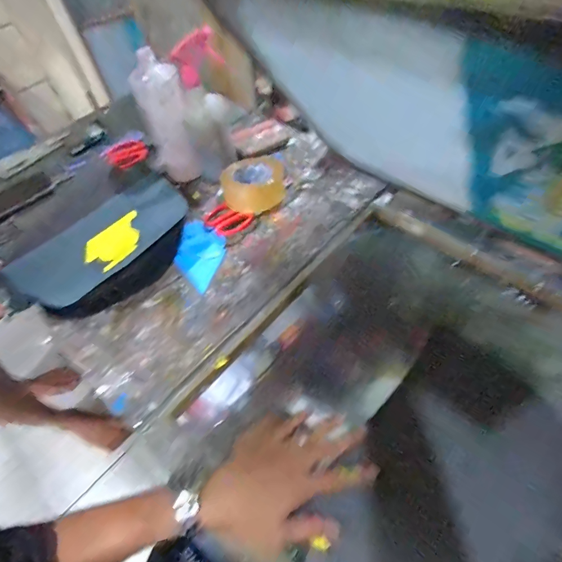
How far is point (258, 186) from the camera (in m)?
0.631
